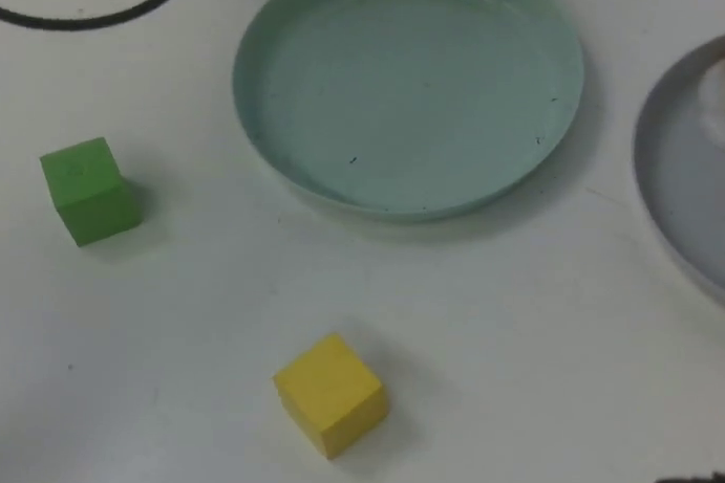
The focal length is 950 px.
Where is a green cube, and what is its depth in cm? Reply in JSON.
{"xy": [89, 192], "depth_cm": 47.1}
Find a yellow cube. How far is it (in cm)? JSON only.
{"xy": [333, 391], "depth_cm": 40.9}
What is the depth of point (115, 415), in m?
0.45
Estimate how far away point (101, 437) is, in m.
0.45
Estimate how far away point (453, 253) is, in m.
0.47
